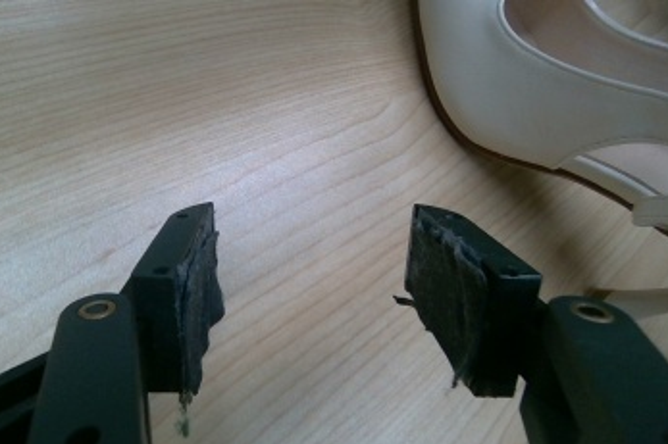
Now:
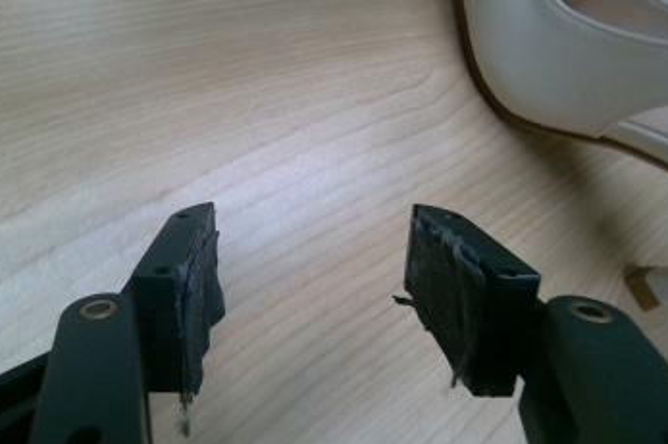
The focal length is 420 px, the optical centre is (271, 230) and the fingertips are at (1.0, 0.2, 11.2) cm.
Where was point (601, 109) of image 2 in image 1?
[559, 142]
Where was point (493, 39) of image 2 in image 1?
[451, 67]
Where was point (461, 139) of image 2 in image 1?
[422, 169]
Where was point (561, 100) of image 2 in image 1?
[520, 132]
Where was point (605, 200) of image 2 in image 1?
[565, 223]
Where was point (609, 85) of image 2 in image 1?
[564, 120]
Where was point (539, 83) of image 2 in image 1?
[499, 113]
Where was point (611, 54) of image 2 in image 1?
[565, 90]
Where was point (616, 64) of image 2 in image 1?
[571, 100]
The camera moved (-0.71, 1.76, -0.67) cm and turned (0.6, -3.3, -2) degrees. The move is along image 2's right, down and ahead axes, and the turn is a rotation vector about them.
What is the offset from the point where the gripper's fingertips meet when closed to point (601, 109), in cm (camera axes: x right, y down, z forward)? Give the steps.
Match in image 1: (559, 142)
Lens distortion: small
Without the rotation = (559, 142) rotated by (-0.6, 3.3, 2) degrees = (598, 154)
Shift in y = 154 - 109 = 45 px
Pixels from centre = 154 - 230 = -76 px
Depth = (focal length × move down - pixels from centre × move ahead) / shift = (420 × 1.76 - (-76) × (-0.67)) / 45 = (739.2 - 50.92) / 45 = 688.28 / 45 = 15.3 cm
Right of the camera ≈ 12.2 cm
Down from the camera ≈ -4.5 cm
From the fingertips = (right, down, depth) - fingertips = (12.2, -4.5, 15.3) - (1.0, 0.2, 11.2) = (11.2, -4.7, 4.1) cm
Between the fingers? no
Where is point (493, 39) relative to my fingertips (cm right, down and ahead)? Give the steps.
Match in image 1: (451, 67)
Lens distortion: small
Without the rotation = (451, 67) rotated by (-0.6, 3.3, 2) degrees = (485, 75)
Shift in y = 75 - 39 = 36 px
Pixels from centre = 75 - 230 = -155 px
Depth = (focal length × move down - pixels from centre × move ahead) / shift = (420 × 1.76 - (-155) × (-0.67)) / 36 = (739.2 - 103.85) / 36 = 635.35 / 36 = 17.6 cm
Right of the camera = (x - centre x) × depth / focal length = (493 - 271) × 17.6 / 420 = 9.3 cm
Down from the camera = (y - centre y) × depth / focal length = (39 - 230) × 17.6 / 420 = -8.0 cm
From the fingertips = (right, down, depth) - fingertips = (9.3, -8.0, 17.6) - (1.0, 0.2, 11.2) = (8.3, -8.2, 6.4) cm
Between the fingers? no
